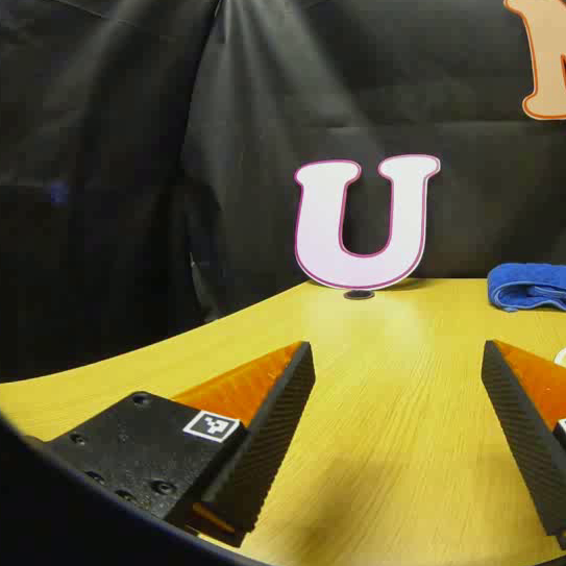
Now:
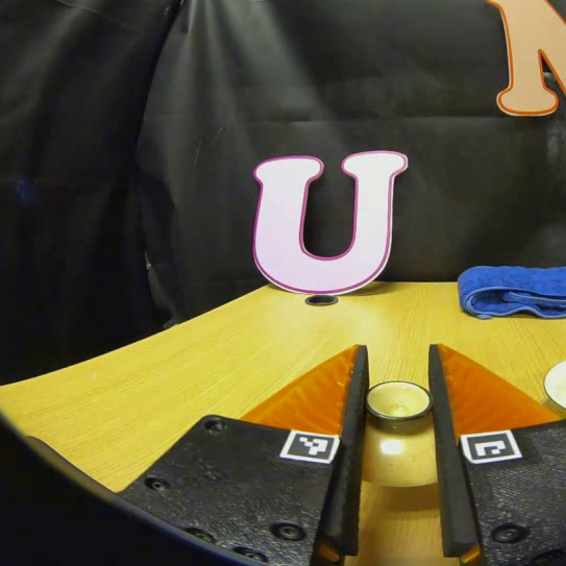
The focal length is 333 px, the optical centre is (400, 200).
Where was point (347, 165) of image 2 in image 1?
[383, 168]
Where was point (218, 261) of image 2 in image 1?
[261, 260]
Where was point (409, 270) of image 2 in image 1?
[443, 268]
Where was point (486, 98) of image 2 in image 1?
[513, 103]
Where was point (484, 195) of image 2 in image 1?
[513, 196]
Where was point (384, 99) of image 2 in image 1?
[416, 105]
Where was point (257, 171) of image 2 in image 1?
[298, 175]
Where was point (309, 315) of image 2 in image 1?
[344, 309]
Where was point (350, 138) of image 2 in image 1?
[385, 142]
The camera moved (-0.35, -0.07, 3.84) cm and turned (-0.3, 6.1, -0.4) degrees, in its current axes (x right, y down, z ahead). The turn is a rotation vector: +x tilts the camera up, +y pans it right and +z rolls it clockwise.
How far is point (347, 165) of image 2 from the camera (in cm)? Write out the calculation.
In image 1: (383, 168)
Lens distortion: small
Corrected for the turn = (383, 168) rotated by (0.3, -6.1, 0.4) degrees = (347, 166)
Parallax in y = 166 - 165 = 1 px, too small to triangulate
Depth ≈ 66.4 cm
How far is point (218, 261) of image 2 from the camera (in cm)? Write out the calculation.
In image 1: (261, 260)
Lens distortion: too large to triangulate
Depth ≈ 61.7 cm
